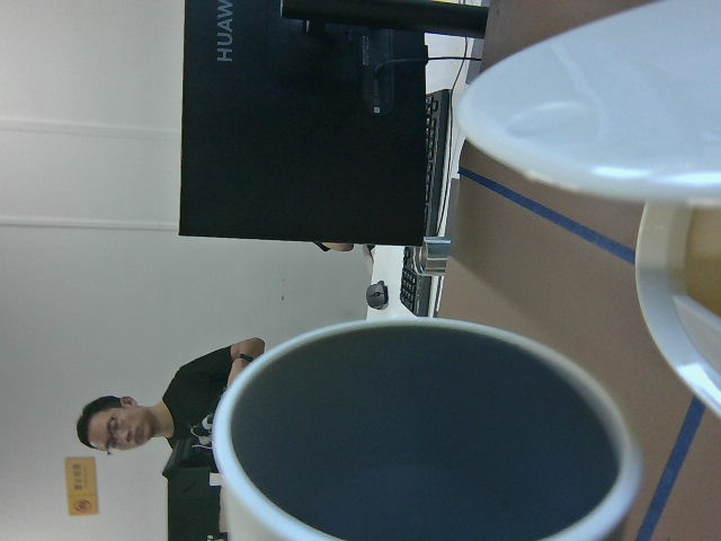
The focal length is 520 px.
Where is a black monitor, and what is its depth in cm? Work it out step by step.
Position in the image: (305, 125)
Edge pixels: (181, 120), (427, 126)
Span in pixels = √((427 − 181)² + (126 − 120)²) = 246 px
Physical span ≈ 31.8 cm
Depth = focal length × physical span ÷ span in pixels = 520 × 31.8 ÷ 246 = 67.2 cm
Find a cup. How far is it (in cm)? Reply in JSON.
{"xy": [428, 441], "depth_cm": 14.8}
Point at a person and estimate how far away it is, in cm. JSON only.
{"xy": [123, 423], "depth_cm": 187.1}
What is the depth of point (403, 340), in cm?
14.4
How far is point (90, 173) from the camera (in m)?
2.330
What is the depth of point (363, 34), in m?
0.697
